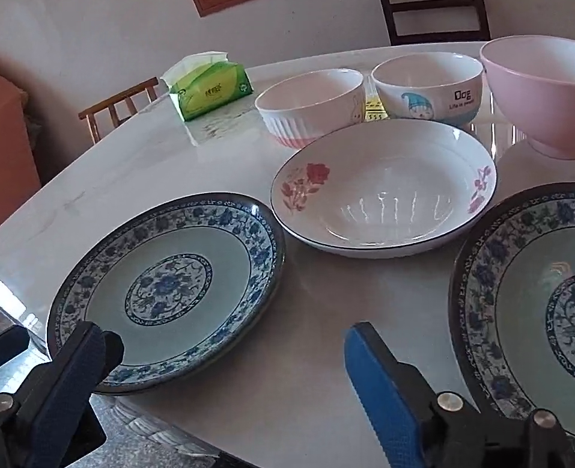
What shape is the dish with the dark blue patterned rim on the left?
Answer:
It is round and shallow, with a raised rim.
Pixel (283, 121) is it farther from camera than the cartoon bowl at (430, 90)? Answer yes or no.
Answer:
yes
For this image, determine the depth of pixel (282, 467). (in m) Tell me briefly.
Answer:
0.150 metres or so.
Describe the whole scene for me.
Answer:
A pale table holds several plates and bowls, including two with dark blue patterned rims and a white one with pink flowers. Smaller bowls and a green and white packet sit further back, with wooden chairs around the table. Dark gripper parts show along the bottom of the view.
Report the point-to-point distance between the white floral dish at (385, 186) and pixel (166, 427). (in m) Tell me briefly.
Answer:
Roughly 0.237 metres.
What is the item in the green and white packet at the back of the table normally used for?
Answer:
Wiping hands, faces or spills
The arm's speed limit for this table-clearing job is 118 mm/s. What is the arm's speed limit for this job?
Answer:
118 mm/s
